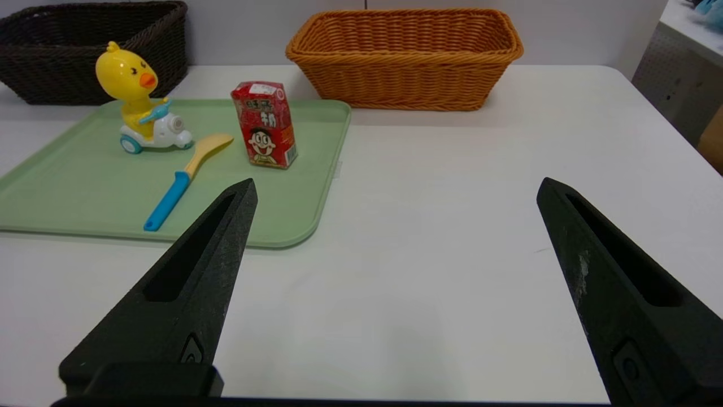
Q1. How far is the tray @ (x=85, y=187) from where the picture was taken in centimetres?
A1. 41.1

Q2. Which sits further from the lens, the spot at pixel (x=544, y=159) or the spot at pixel (x=223, y=207)?
A2. spot at pixel (x=544, y=159)

Q3. How much more depth does the spot at pixel (x=389, y=189) have than the spot at pixel (x=373, y=355) in centimetres?
A3. 13.1

Q4. Estimate how far from the lens the carton @ (x=264, y=124) is. Use centimetres.
A4. 38.3

Q5. the depth at the spot at pixel (x=512, y=187) in centimetres?
A5. 37.7

Q6. How much distance lies between the carton @ (x=264, y=124) and the tray @ (x=85, y=187), point to point in centimetres?
A6. 22.3

Q7. the camera and the spot at pixel (x=178, y=338) less than 13 cm apart? (Y/N)
A7. Y.

Q8. Find the depth of the spot at pixel (x=377, y=177). Use centimetres.
A8. 40.0

